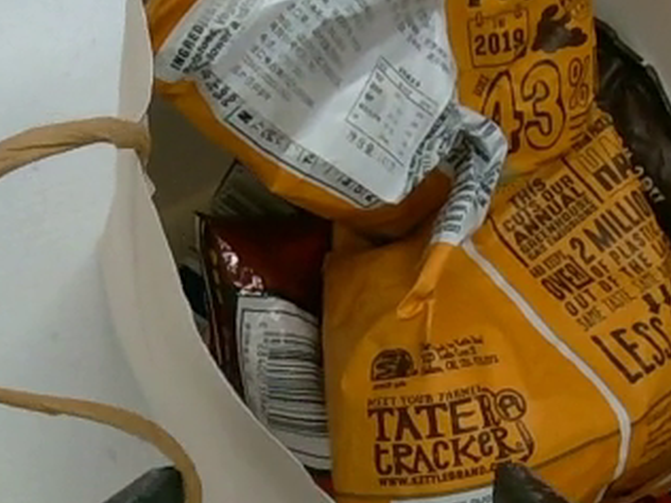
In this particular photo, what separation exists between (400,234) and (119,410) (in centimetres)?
22.2

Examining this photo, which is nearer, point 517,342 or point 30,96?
point 517,342

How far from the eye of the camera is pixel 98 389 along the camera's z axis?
40.1cm

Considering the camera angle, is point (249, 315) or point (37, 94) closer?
point (249, 315)

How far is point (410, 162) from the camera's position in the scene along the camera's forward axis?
22.3cm

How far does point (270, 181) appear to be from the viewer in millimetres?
212

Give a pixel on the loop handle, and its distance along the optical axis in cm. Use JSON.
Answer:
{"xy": [11, 315], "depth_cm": 40.4}

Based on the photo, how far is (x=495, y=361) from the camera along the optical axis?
21.9 centimetres

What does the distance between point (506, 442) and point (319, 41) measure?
0.109 metres

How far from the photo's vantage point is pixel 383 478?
8.29 inches

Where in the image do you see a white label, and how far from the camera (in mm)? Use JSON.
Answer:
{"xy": [311, 30], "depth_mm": 193}

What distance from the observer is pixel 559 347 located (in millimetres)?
238

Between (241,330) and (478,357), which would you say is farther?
(241,330)

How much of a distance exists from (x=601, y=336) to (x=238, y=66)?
13.0cm

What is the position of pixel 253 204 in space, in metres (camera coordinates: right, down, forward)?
(-0.024, -0.014, 0.257)

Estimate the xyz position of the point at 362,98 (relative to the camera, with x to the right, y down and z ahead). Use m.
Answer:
(0.007, -0.038, 0.213)

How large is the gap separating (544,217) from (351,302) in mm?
73

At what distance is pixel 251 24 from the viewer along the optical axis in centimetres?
18.5

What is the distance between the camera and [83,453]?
0.384m
